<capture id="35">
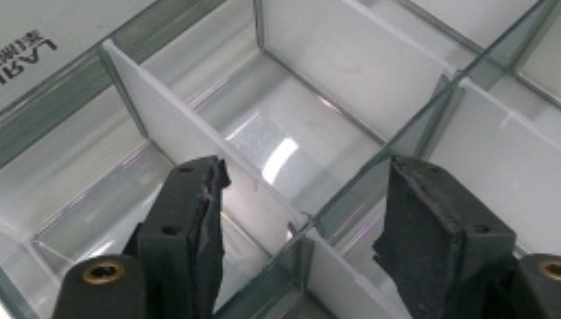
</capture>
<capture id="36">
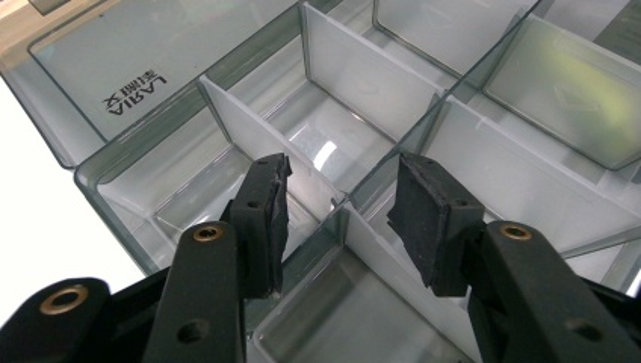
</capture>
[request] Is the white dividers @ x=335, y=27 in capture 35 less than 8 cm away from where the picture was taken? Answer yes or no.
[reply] no
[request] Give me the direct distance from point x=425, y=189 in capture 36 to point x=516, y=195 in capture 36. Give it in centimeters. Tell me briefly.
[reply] 6.3 cm or so.
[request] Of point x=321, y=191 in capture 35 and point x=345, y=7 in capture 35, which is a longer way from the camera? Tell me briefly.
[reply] Farther: point x=321, y=191 in capture 35
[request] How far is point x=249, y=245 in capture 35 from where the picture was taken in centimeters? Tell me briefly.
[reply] 13.1 cm.
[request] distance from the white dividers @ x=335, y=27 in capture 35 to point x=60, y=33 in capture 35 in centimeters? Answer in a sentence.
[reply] I'd say 10.3 cm.
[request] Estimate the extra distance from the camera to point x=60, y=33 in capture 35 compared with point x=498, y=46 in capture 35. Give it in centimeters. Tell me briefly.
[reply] About 5.5 cm.
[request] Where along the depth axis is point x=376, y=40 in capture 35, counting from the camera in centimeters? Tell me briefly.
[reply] 11.7 cm, roughly.
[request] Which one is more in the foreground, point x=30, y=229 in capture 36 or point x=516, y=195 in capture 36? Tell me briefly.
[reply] Going with point x=516, y=195 in capture 36.
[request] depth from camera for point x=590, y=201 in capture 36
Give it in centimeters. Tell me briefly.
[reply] Roughly 9.3 cm.
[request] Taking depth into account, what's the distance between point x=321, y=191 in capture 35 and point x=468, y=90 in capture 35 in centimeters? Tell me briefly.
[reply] roughly 5.0 cm
